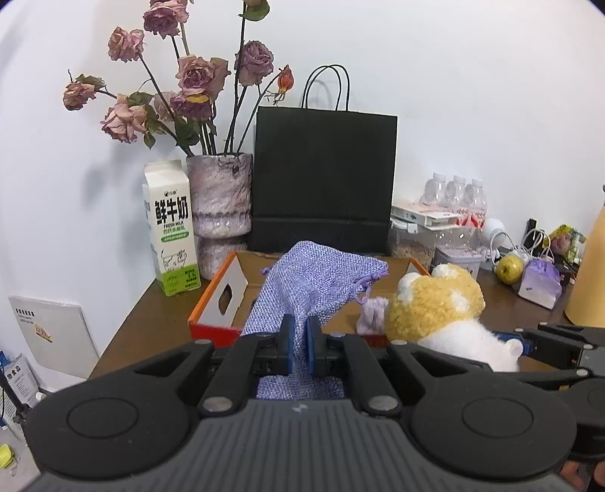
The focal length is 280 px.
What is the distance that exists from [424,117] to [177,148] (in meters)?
0.554

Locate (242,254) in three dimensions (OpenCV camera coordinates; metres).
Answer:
(-0.102, 0.004, 0.487)

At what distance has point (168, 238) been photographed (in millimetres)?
433

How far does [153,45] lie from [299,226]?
0.528m

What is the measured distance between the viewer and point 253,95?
507 mm

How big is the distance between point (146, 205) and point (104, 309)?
44.2cm

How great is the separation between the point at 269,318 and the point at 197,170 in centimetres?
36.6

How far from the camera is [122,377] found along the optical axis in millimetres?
61

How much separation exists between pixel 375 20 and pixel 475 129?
0.359m

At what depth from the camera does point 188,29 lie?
1.417 feet

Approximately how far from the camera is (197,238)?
1.706 feet

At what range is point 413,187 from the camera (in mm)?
606

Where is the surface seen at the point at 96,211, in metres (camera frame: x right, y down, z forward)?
(-0.503, -0.101, 0.556)

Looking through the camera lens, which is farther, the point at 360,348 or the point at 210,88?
the point at 210,88

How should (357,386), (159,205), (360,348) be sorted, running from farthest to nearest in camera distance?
(159,205), (360,348), (357,386)

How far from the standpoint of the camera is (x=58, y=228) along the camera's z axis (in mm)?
553

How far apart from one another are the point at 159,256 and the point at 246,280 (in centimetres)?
16.2

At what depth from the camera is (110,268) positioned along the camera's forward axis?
609 mm

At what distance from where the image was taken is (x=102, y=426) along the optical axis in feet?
0.133

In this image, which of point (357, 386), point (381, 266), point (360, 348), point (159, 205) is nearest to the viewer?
point (357, 386)

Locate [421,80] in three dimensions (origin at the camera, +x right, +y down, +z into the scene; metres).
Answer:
(0.274, -0.392, 0.514)

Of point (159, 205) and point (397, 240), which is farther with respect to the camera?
point (397, 240)

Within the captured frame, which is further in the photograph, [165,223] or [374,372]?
[165,223]
